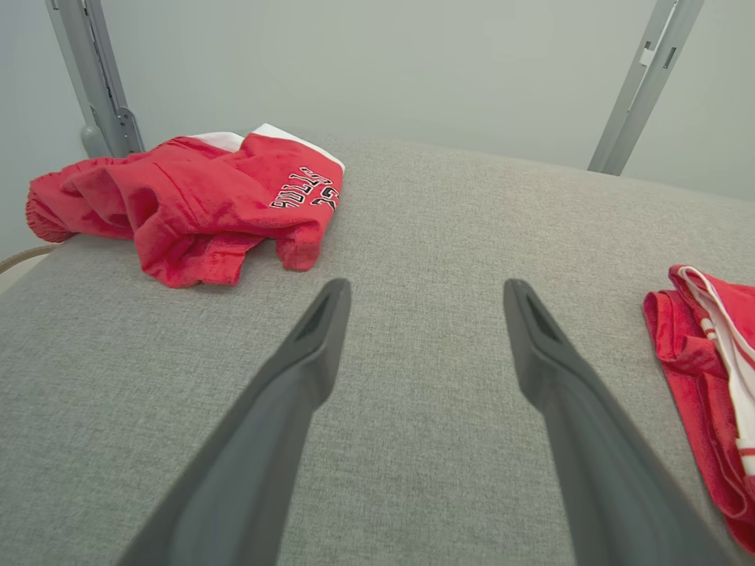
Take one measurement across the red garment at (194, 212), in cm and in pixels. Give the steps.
Actual span ~ 24.2 cm
Edge pixels: (37, 235), (339, 191)
Span in pixels = sqrt((339 - 37)**2 + (235 - 191)**2) = 305 px
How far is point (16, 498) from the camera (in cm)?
15.6
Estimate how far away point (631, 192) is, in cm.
44.1
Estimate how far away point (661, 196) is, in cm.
44.7
